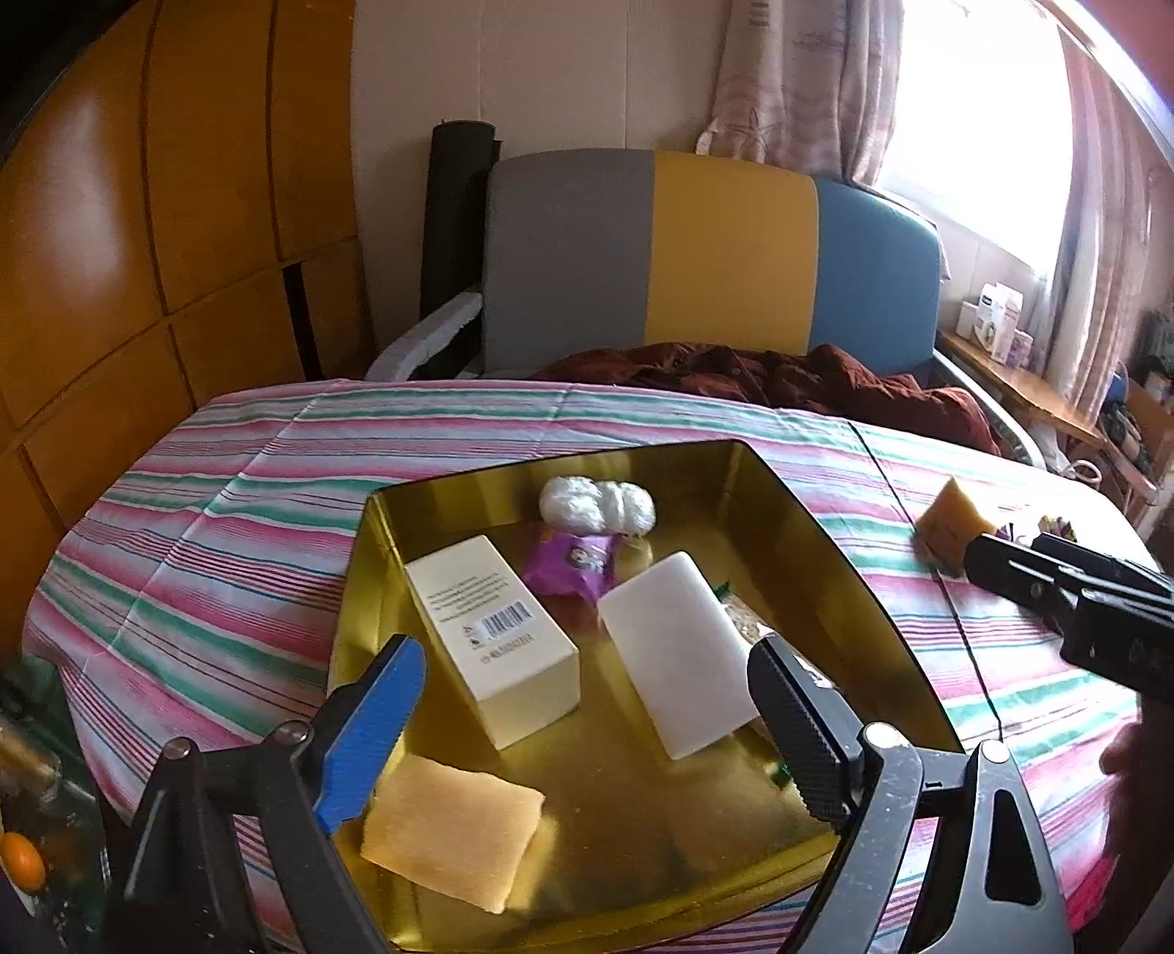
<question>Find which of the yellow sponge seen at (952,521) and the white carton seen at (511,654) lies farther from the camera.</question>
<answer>the yellow sponge</answer>
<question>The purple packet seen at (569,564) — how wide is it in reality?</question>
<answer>approximately 3.6 cm</answer>
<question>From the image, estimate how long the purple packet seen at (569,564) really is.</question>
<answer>approximately 5.1 cm</answer>
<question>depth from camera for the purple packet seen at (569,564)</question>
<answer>approximately 26.1 cm</answer>
